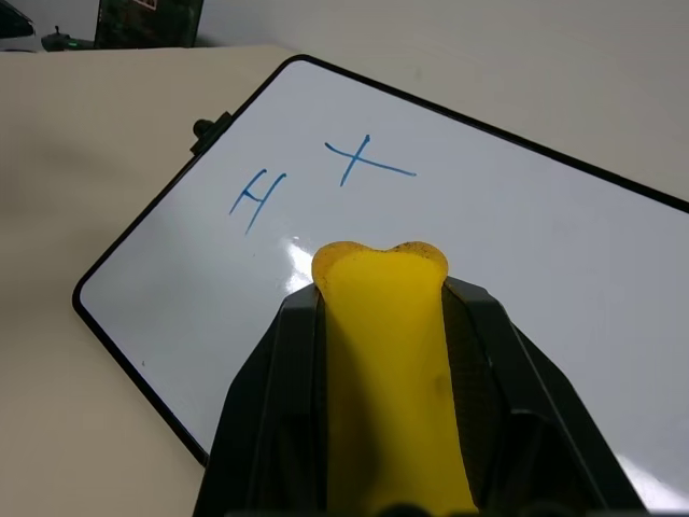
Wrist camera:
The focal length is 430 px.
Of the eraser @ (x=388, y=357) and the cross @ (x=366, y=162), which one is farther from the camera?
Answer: The cross.
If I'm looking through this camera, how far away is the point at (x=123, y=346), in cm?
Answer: ~21.1 cm.
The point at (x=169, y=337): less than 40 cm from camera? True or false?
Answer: True.
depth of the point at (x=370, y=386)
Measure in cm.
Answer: ~8.7 cm.
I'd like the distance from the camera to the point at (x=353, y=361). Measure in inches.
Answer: ~3.5 in.
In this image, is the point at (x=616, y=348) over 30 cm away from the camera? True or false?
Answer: False.
